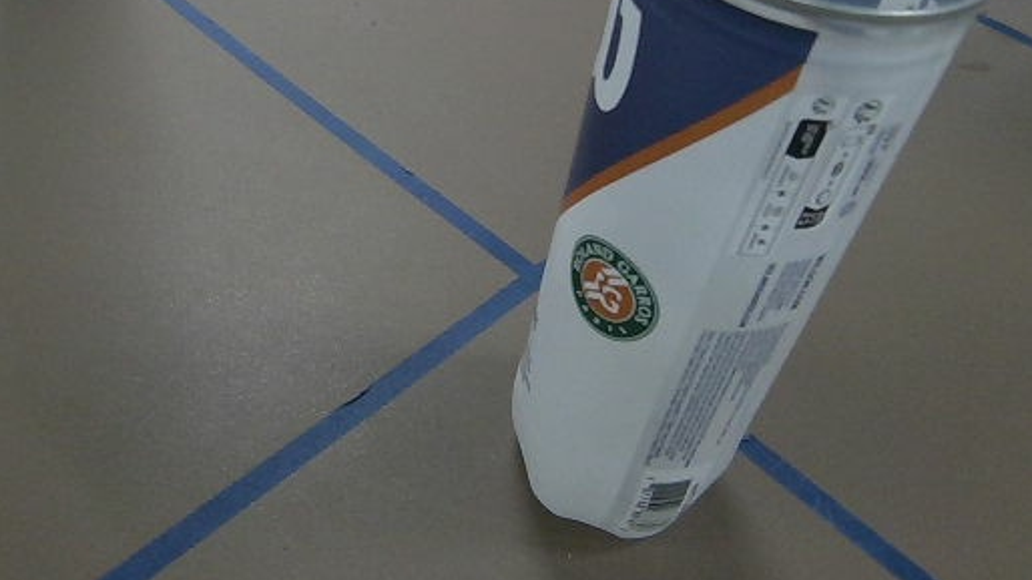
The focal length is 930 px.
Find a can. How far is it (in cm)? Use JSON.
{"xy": [826, 23], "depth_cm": 16.6}
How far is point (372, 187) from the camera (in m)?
0.424
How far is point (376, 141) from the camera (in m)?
0.447
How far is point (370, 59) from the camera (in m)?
0.495
